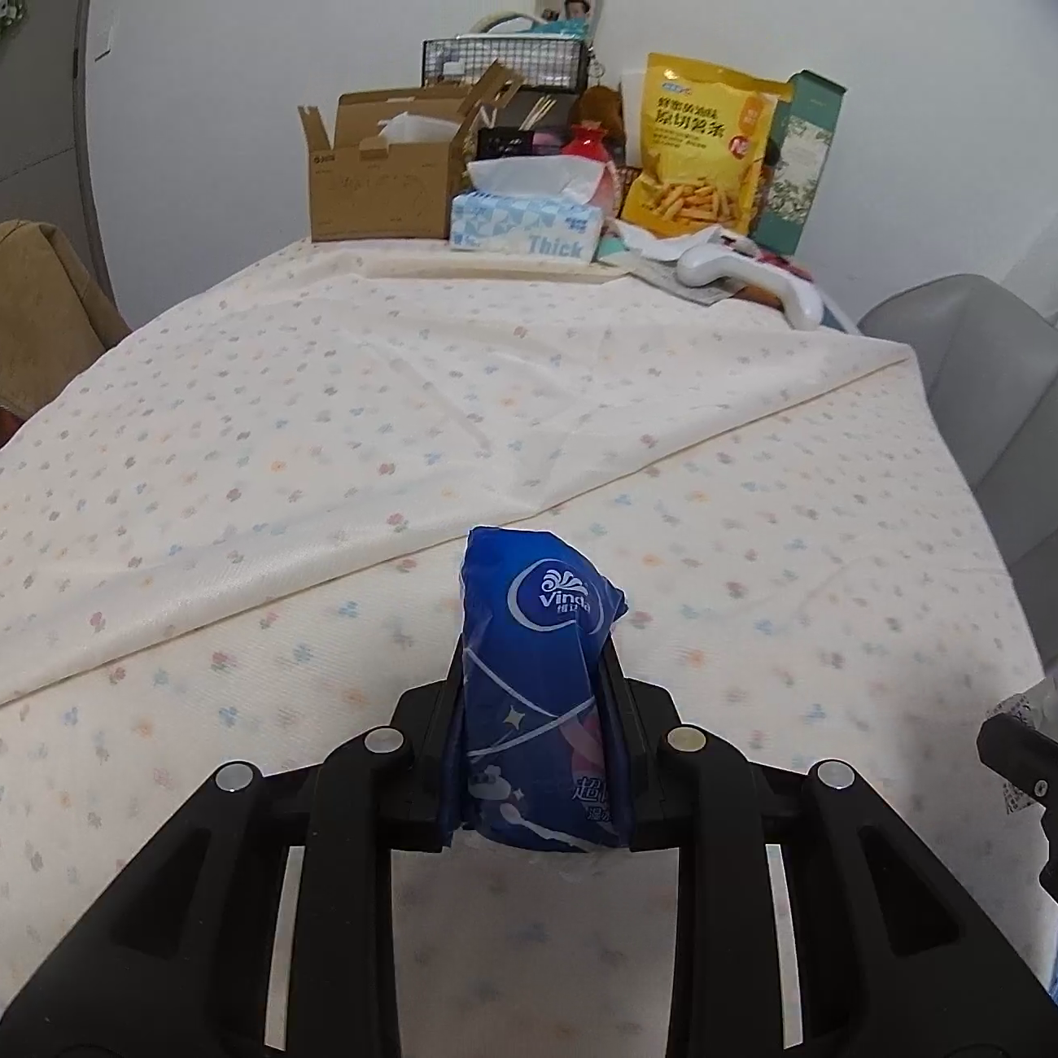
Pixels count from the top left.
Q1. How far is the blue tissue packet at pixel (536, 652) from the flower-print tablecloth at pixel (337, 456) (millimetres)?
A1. 165mm

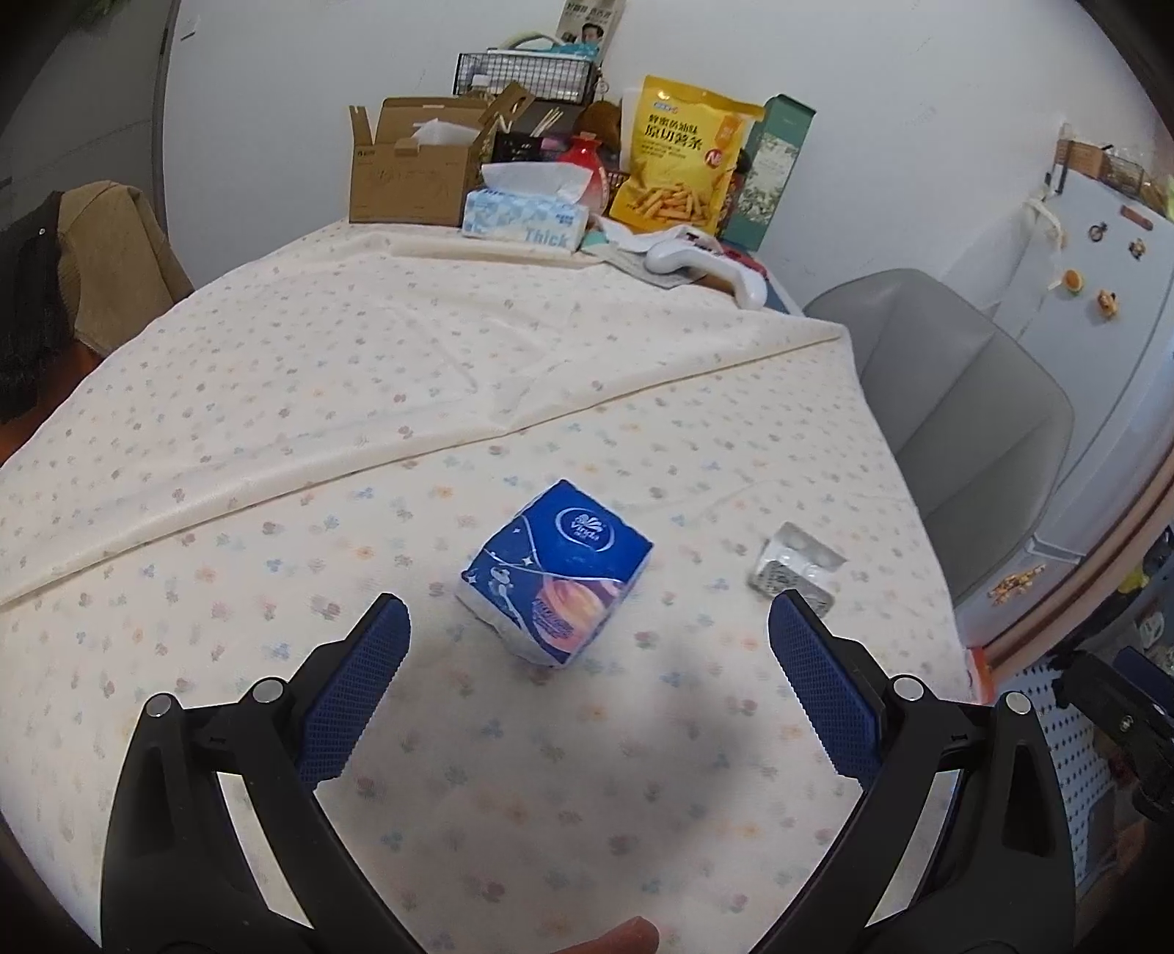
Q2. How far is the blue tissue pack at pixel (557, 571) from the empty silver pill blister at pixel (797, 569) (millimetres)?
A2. 118mm

